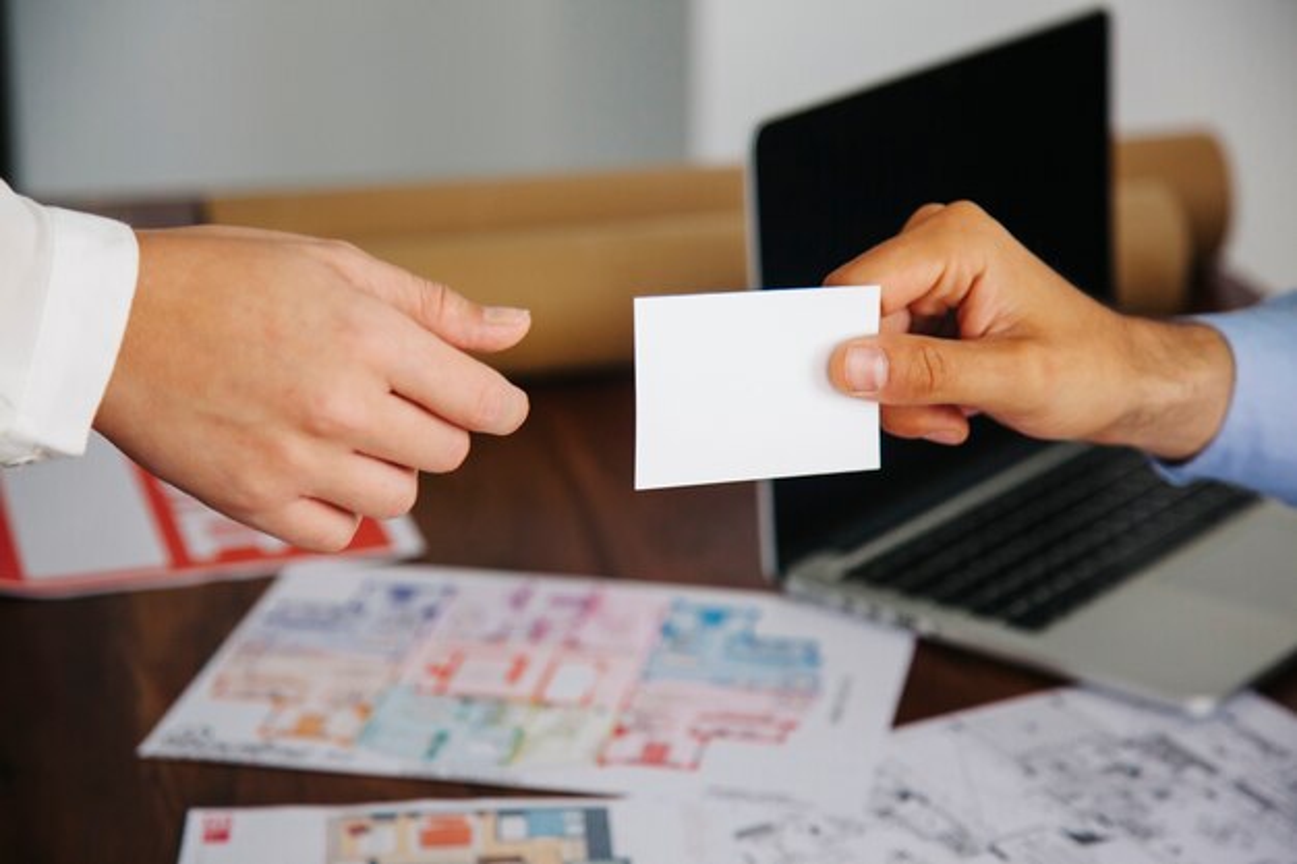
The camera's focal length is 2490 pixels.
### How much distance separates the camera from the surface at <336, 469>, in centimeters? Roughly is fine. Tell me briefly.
I'd say 83 cm.

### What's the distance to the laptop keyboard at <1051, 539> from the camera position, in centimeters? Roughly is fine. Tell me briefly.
Estimated at 109 cm.

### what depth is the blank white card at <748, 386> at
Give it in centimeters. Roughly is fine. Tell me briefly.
It's 84 cm away.

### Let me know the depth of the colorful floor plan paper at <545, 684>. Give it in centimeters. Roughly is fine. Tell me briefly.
Approximately 99 cm.

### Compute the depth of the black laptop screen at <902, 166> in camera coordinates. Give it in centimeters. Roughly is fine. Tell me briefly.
About 106 cm from the camera.

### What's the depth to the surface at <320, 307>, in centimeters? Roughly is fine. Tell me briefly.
Around 80 cm.

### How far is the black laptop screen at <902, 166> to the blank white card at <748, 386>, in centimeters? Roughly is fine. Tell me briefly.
It's about 25 cm.

